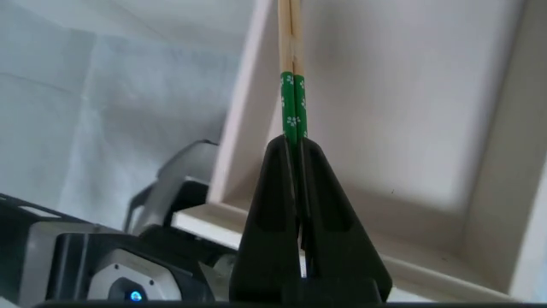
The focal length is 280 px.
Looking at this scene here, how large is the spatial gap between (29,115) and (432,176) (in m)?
1.164

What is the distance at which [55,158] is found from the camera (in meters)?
1.044

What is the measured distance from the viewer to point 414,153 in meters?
0.431

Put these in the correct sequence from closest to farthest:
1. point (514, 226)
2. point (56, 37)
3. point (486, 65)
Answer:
point (514, 226)
point (486, 65)
point (56, 37)

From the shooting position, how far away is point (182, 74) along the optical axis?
3.086 feet

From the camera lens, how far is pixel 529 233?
273mm

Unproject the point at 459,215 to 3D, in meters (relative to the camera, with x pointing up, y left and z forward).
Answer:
(-0.091, -0.280, 0.412)

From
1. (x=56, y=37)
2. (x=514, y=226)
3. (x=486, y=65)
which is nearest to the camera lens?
(x=514, y=226)

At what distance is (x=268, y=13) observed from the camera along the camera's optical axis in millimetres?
355

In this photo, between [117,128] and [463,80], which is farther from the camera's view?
[117,128]

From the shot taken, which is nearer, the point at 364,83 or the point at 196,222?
the point at 196,222

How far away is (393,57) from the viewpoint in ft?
1.435

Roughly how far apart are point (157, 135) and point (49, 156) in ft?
1.381

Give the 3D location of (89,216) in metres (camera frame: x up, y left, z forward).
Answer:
(-0.258, 0.756, 1.149)

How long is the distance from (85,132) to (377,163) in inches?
44.49

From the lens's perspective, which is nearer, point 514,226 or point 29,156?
point 514,226

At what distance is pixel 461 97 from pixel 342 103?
6.82 inches

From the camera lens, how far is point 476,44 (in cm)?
40.4

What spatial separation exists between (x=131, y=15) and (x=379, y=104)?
58.4cm

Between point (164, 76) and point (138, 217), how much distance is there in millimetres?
496

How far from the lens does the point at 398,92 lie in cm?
43.6

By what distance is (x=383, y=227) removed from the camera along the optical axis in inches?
17.49

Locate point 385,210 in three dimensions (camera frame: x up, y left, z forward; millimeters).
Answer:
(-90, -182, 443)
